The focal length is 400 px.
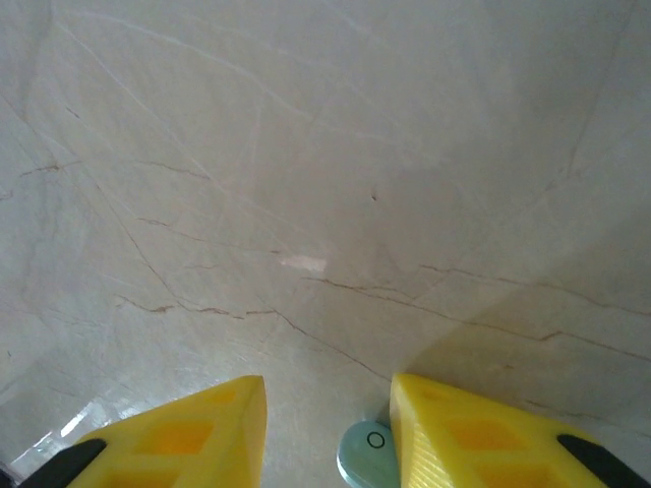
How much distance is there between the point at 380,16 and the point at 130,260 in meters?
0.100

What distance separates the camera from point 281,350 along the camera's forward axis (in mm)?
106

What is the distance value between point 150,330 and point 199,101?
84mm

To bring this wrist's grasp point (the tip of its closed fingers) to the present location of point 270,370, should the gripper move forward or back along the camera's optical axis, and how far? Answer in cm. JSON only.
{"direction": "forward", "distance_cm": 1.9}

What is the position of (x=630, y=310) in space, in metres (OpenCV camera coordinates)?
(0.049, 0.010, 0.062)

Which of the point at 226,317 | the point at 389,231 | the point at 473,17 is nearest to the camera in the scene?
the point at 473,17

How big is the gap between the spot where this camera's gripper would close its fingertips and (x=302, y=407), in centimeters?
2.3

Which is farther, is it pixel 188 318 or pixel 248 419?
pixel 188 318

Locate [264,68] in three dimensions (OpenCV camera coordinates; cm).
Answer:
(-1.0, -3.3, 7.5)

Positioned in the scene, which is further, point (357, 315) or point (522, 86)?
point (357, 315)

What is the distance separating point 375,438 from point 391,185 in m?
0.063

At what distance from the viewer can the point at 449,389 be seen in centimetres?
7.9

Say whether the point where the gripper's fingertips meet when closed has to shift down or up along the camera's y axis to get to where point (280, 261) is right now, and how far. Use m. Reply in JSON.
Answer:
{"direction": "up", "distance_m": 0.031}

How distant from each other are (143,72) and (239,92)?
0.027m

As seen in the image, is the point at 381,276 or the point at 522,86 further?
the point at 381,276

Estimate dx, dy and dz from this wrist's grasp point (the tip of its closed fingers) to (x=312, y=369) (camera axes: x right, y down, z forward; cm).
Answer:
(-0.4, -0.3, 1.0)

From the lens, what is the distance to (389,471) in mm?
92

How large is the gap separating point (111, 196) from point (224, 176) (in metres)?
0.045

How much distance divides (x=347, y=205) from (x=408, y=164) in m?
0.015

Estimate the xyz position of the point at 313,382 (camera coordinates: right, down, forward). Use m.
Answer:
(-0.002, 0.036, 0.105)

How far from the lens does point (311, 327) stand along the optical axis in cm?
9.7

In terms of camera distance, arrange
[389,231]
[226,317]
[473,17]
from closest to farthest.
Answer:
[473,17] < [389,231] < [226,317]

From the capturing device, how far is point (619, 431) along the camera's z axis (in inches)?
2.79

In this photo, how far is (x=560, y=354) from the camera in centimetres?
7.0

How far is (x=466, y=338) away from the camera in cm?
7.8

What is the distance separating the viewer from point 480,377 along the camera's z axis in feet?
0.263

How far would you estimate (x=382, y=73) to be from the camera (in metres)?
0.065
